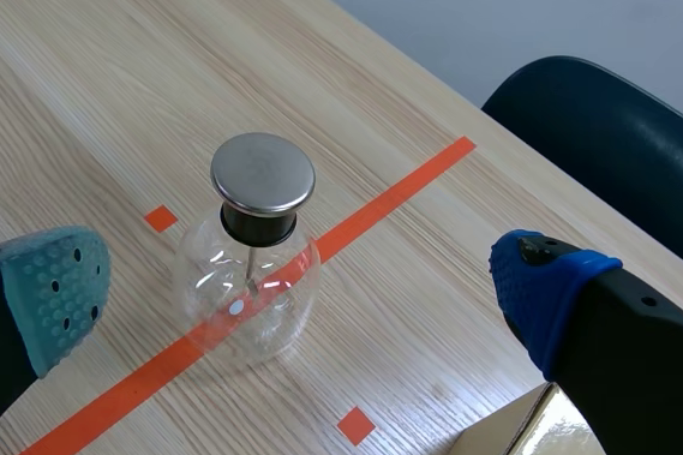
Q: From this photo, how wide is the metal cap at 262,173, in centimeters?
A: 4.9 centimeters
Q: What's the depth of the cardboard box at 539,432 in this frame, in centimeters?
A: 23.4 centimeters
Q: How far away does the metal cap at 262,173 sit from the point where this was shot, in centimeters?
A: 22.1 centimeters
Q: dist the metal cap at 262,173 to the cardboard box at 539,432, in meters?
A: 0.188 meters
